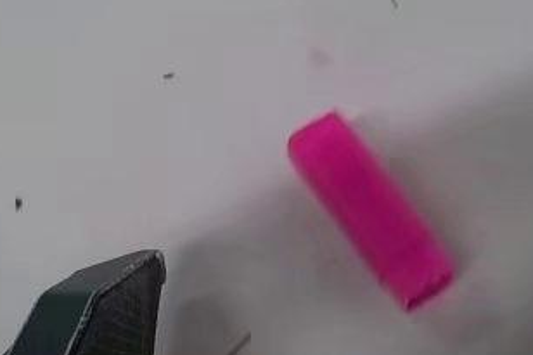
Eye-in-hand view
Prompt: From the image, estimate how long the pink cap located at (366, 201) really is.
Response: Approx. 3 cm

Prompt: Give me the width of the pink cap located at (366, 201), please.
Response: Approx. 1 cm

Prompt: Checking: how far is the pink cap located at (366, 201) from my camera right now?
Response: Approx. 10 cm

